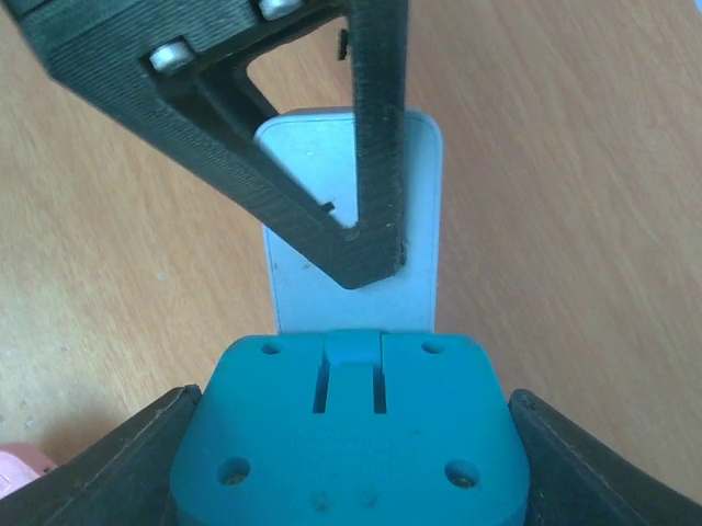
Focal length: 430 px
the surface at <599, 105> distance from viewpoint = 34 centimeters
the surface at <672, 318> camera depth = 32 centimeters
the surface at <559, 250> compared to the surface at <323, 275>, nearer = the surface at <323, 275>
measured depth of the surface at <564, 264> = 31 centimeters
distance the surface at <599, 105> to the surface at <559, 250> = 13 centimeters
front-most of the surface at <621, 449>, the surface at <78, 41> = the surface at <78, 41>
